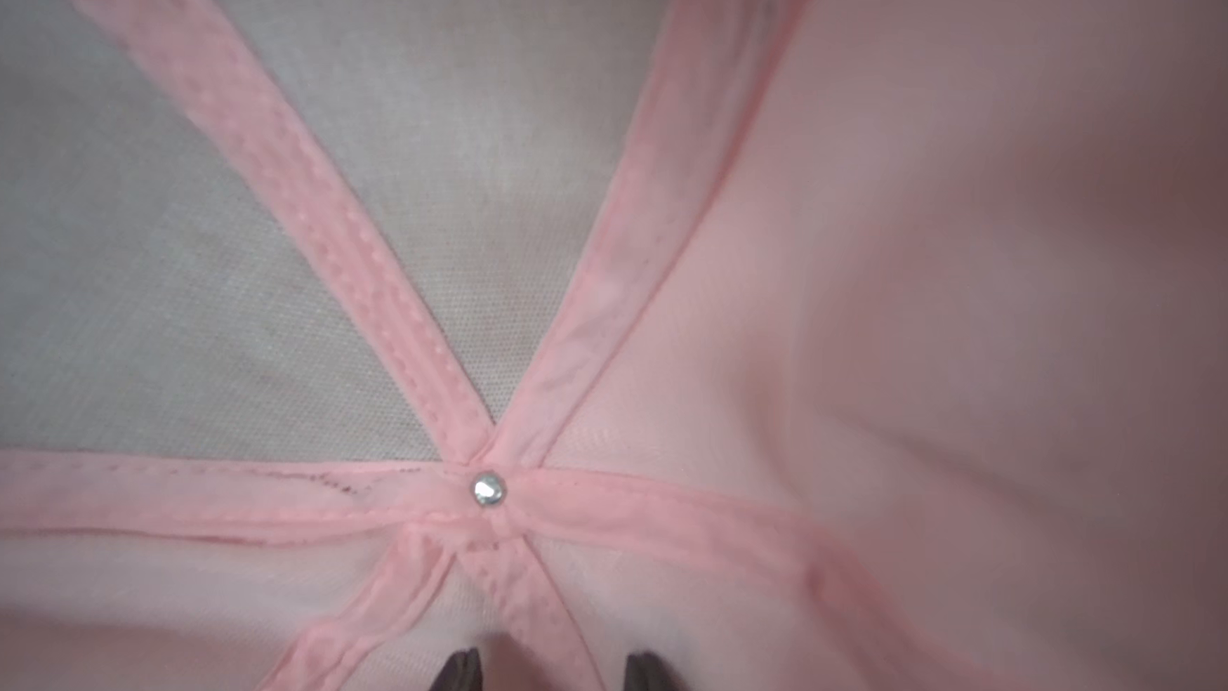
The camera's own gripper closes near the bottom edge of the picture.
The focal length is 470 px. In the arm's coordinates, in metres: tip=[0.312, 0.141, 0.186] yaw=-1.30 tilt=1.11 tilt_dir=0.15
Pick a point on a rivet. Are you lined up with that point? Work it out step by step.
Rivet: at (488, 488)
Spot straight below the gripper: (536, 683)
Offset right in the image ≈ -0.017 m
Offset up in the image ≈ 0.034 m
Image right, in the arm's axes = (cos(yaw), sin(yaw)) = (cos(-1.30), sin(-1.30)) = (0.267, -0.964)
Image up, in the arm's axes = (-sin(yaw), cos(yaw)) = (0.964, 0.267)
Move = offset right × image right + offset up × image up = -0.017 × (0.267, -0.964) + 0.034 × (0.964, 0.267) = (0.028, 0.025) m
Target = tip + move = (0.312, 0.141) + (0.028, 0.025) = (0.340, 0.166) m
Distance to move = √(0.028² + 0.025²) = 0.038 m
Lined up (within 0.02 m)? 0.038 ≥ 0.02, so no
